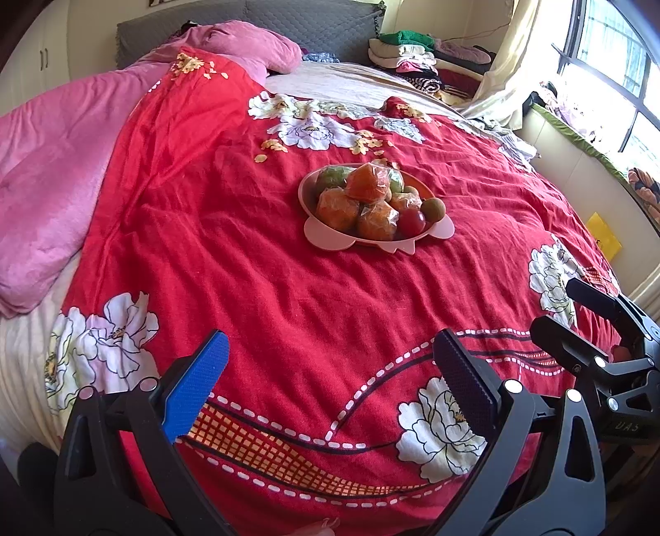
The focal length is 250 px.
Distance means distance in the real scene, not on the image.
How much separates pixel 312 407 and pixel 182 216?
0.719ft

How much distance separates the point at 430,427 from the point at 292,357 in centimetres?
10.9

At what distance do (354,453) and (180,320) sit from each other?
144mm

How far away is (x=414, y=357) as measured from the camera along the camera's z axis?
0.174 metres

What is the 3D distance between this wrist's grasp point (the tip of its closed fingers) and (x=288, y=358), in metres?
0.046

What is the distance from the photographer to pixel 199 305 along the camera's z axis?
0.531 ft

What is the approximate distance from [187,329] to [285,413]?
85mm

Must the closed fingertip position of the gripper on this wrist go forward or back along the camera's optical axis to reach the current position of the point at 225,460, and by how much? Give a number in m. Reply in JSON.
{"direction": "back", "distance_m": 0.022}

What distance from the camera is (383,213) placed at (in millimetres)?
231

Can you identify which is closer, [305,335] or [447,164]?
[305,335]

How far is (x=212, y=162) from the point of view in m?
0.285

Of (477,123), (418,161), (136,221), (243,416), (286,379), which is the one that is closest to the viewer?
(243,416)

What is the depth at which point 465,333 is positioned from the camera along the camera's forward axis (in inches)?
7.34

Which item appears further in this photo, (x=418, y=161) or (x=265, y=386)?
(x=418, y=161)

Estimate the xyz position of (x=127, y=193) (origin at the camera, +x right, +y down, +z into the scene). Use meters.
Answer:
(-0.242, -0.084, 0.225)

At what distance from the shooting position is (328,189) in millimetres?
237

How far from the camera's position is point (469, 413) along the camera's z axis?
71 millimetres

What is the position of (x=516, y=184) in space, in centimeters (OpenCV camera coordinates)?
(33.0, -14.0, 34.5)

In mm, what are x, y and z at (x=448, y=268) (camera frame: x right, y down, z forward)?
(114, 4, 226)

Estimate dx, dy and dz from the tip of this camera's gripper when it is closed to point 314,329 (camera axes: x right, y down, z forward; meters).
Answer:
(-0.011, 0.012, 0.048)

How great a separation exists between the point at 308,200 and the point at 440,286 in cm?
15.3

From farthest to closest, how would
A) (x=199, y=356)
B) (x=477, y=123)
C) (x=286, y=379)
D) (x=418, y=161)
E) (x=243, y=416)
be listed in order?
1. (x=477, y=123)
2. (x=418, y=161)
3. (x=286, y=379)
4. (x=243, y=416)
5. (x=199, y=356)

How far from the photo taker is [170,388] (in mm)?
60

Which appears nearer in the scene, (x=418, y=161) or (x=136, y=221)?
(x=136, y=221)

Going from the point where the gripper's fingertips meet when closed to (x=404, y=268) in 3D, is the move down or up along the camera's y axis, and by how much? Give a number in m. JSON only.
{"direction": "up", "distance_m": 0.031}

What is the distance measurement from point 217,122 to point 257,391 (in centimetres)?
38.7

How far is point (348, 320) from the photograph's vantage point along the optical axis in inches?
7.26
